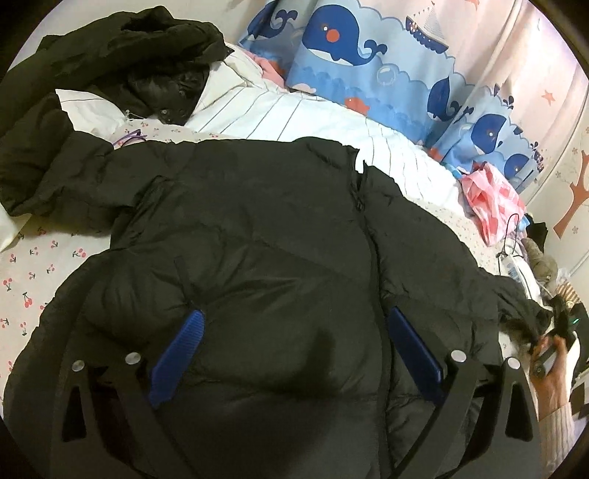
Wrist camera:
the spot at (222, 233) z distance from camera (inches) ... 7.3
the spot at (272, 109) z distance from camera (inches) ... 19.7
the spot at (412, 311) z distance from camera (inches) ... 8.3
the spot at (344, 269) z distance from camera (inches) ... 8.4
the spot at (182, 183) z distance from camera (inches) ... 7.9
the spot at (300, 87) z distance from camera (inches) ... 25.8
